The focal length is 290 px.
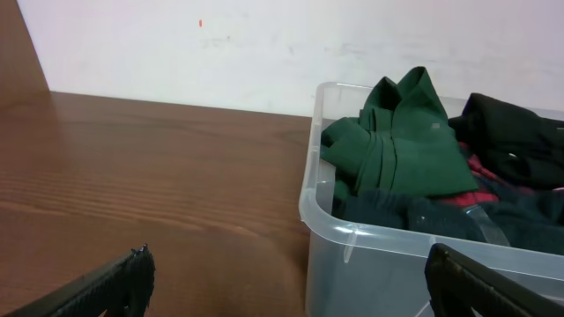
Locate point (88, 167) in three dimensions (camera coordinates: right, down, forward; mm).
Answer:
(-275, 12, 399)

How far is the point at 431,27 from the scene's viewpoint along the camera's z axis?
53.0cm

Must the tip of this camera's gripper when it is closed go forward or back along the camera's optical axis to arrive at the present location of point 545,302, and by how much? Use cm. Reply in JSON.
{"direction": "back", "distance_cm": 3.6}

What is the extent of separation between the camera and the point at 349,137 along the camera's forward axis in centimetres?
26.4

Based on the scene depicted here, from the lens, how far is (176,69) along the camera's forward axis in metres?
0.59

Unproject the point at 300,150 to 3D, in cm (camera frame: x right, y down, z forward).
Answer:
(2.8, -1.6, 50.0)

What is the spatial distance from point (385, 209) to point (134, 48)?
0.59 metres

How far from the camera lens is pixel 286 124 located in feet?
1.90

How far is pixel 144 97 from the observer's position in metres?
0.62

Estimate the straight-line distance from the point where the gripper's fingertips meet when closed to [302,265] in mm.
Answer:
215

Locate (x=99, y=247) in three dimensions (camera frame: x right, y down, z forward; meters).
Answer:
(-0.188, 0.090, 0.289)

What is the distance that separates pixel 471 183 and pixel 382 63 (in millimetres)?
402

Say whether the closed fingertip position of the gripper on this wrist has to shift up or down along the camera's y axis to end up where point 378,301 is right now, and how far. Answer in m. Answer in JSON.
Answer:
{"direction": "down", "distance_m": 0.068}

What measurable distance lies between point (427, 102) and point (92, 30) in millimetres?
621

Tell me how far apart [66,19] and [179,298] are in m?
0.59

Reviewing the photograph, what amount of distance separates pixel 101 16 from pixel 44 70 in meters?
0.19

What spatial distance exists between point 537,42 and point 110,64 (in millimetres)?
842

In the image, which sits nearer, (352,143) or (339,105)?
(352,143)

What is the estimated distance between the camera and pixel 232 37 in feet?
1.82

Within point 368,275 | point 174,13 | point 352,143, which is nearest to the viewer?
point 368,275

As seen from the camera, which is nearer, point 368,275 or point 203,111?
point 368,275

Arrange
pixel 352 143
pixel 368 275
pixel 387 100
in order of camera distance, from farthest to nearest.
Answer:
pixel 387 100
pixel 352 143
pixel 368 275

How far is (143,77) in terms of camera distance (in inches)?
23.57

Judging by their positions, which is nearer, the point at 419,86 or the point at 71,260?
the point at 71,260

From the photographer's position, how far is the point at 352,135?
0.871 feet

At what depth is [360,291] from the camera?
7.79 inches

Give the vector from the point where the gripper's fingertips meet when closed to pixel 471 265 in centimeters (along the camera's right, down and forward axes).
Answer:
(5.1, -0.5, -2.0)
